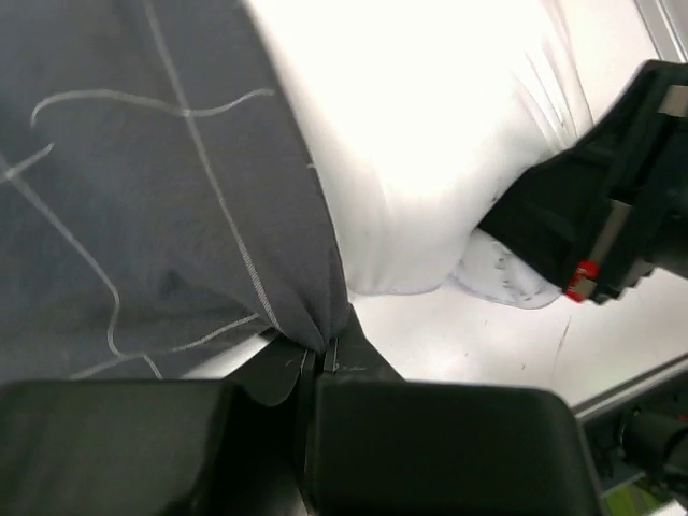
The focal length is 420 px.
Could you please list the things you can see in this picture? I can see a dark grey fabric with pale lines, a plump white item, black gripper parts and a white surface.
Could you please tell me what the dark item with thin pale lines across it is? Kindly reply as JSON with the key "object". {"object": "dark grey fabric"}
From the dark grey fabric pillowcase at pixel <139, 195>, how far is the spot at pixel <377, 347>? Answer in centimetres. 27.4
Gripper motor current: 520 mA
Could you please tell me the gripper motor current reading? The gripper motor current is 520 mA.
How far is the spot at pixel <161, 486> from where the picture was taken? Answer in centimetres. 2.9
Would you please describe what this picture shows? A black gripper at the bottom holds a dark grey fabric with pale lines next to a plump white item on a white surface, while another black device reaches in from the right.
